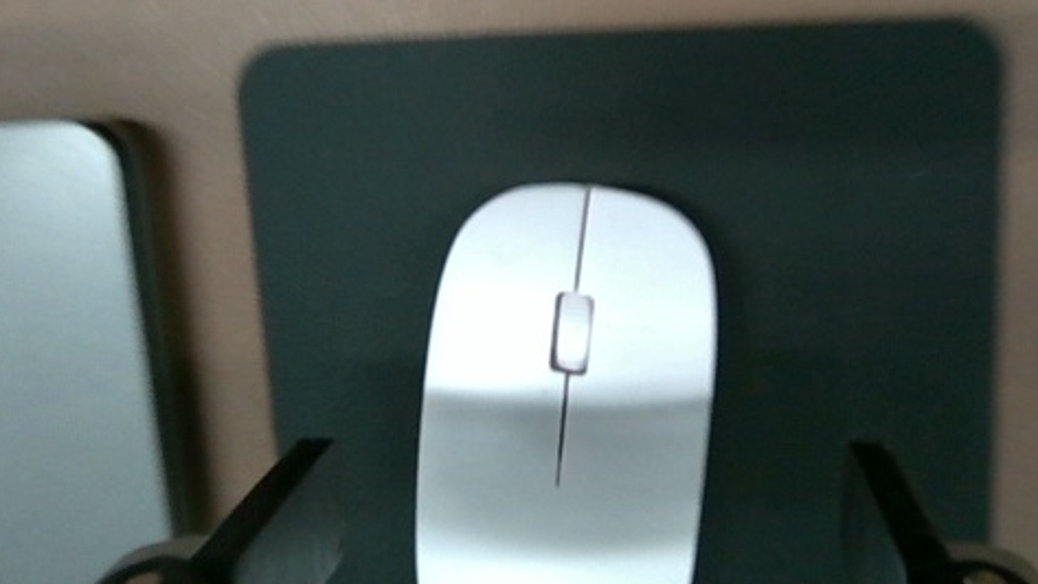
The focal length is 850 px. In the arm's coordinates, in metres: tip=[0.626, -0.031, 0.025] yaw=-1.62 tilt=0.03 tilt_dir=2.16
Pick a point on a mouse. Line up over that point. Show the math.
Mouse: pixel (567, 424)
Where the gripper would land: (597, 462)
Error right in the image ≈ -0.005 m
Error up in the image ≈ 0.009 m
Image right, in the arm's axes = (cos(yaw), sin(yaw)) = (cos(-1.62), sin(-1.62)) = (-0.049, -0.999)
Image up, in the arm's axes = (-sin(yaw), cos(yaw)) = (0.999, -0.049)
Move = error right × image right + error up × image up = -0.005 × (-0.049, -0.999) + 0.009 × (0.999, -0.049) = (0.009, 0.005) m
Target = tip + move = (0.626, -0.031) + (0.009, 0.005) = (0.635, -0.026) m
Length of the move = √(0.009² + 0.005²) = 0.010 m
Lined up to begin with (within 0.02 m)? 0.010 < 0.02, so yes
